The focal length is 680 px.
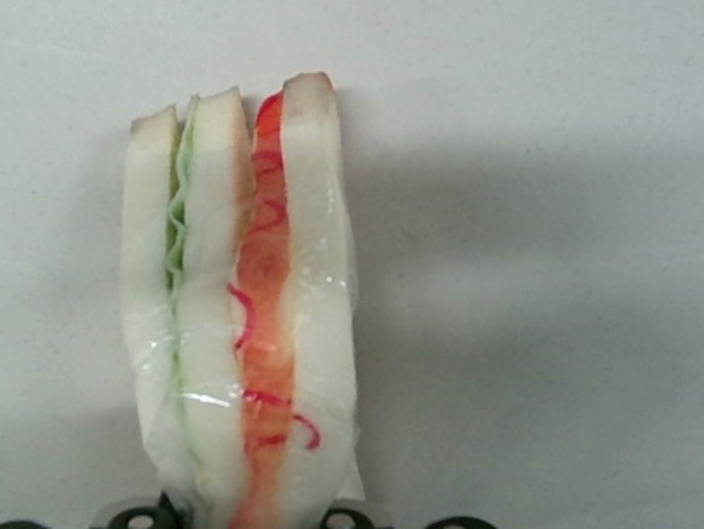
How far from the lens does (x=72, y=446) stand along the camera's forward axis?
0.670 feet

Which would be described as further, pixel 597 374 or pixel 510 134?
pixel 597 374

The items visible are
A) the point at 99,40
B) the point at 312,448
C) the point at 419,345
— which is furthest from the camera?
the point at 419,345

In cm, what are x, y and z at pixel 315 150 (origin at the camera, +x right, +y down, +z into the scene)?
(-0.7, -2.2, 13.2)

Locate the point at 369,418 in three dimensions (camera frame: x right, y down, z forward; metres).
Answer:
(0.005, 0.047, 0.208)

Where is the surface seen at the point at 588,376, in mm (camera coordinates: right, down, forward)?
(71, 34, 210)

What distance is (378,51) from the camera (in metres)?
0.179

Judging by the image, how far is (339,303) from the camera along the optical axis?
0.123 meters

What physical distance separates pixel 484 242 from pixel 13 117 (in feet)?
0.445

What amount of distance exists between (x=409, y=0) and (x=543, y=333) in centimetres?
10.3

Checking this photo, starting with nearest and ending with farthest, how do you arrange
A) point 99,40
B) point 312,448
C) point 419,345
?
1. point 312,448
2. point 99,40
3. point 419,345

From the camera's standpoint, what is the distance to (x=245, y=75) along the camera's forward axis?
17.8 cm

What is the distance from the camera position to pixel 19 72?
0.569 feet

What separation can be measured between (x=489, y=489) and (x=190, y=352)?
134 millimetres

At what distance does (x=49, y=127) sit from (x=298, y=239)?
0.312ft

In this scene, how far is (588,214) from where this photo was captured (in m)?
0.196

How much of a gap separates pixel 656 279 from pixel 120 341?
0.158m

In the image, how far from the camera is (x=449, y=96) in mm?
184

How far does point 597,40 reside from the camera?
0.183 m

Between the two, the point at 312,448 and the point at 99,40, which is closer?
the point at 312,448

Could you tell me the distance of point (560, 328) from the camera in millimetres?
205

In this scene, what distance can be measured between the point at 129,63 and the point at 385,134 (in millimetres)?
71
